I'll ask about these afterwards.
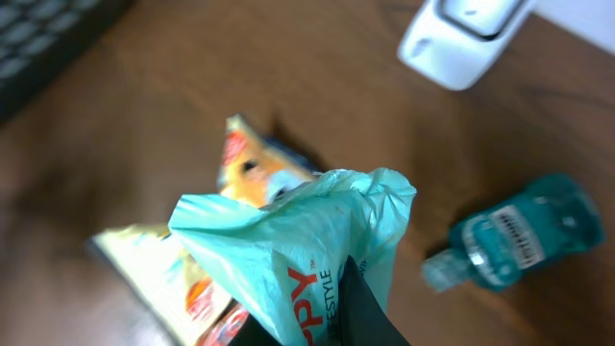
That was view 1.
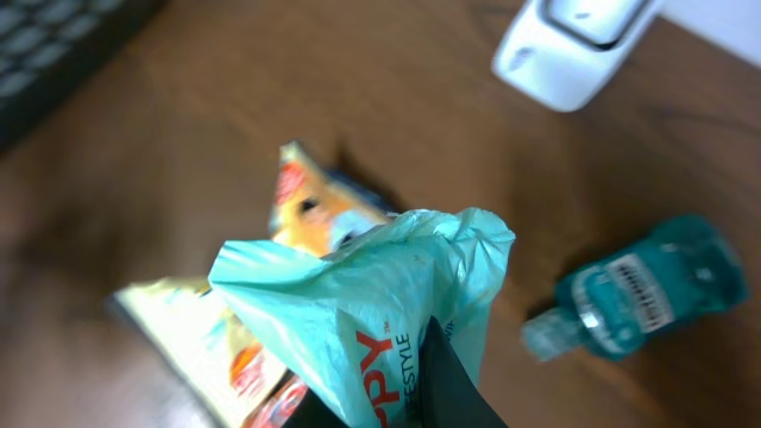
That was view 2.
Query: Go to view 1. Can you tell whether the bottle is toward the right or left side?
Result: Right
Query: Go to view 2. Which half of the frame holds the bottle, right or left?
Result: Right
